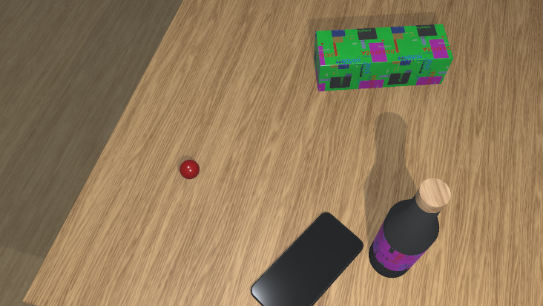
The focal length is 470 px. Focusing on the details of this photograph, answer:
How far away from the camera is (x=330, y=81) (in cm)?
75.4

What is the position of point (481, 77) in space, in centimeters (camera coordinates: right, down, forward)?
(36.0, -12.9, 78.0)

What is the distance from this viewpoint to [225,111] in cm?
76.7

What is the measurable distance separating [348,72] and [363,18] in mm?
172

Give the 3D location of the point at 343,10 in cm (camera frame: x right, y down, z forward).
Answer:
(13.6, -26.6, 86.1)

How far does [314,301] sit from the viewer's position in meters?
0.615

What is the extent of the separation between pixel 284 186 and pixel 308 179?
39 millimetres

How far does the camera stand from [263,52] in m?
0.821

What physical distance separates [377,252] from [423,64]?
319 mm

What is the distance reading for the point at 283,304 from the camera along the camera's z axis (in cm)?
61.5

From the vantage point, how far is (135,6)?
2.143m

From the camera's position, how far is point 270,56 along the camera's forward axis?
0.817 metres

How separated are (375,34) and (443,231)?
325 millimetres

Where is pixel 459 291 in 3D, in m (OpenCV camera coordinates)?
(0.254, 0.187, 0.620)

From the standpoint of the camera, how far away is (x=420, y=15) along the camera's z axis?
85.0 centimetres

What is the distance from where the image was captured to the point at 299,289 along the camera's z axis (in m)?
0.623

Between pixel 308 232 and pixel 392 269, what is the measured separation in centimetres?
12.7
